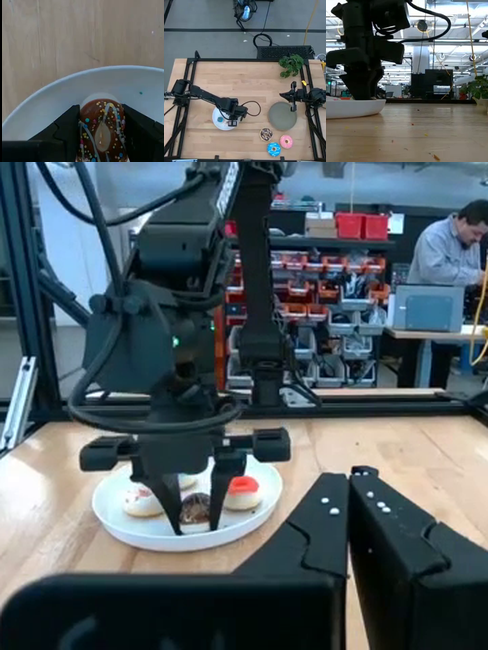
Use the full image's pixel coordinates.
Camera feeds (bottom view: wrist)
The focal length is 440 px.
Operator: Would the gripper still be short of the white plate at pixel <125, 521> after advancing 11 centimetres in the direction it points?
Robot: yep
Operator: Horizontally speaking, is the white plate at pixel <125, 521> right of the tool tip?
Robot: nope
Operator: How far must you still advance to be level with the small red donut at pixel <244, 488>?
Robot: The along-axis distance from the fingertips to the small red donut at pixel <244, 488> works out to 30.1 centimetres.
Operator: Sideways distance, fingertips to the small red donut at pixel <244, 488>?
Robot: The left/right gap between the gripper fingers and the small red donut at pixel <244, 488> measures 7.2 centimetres left.
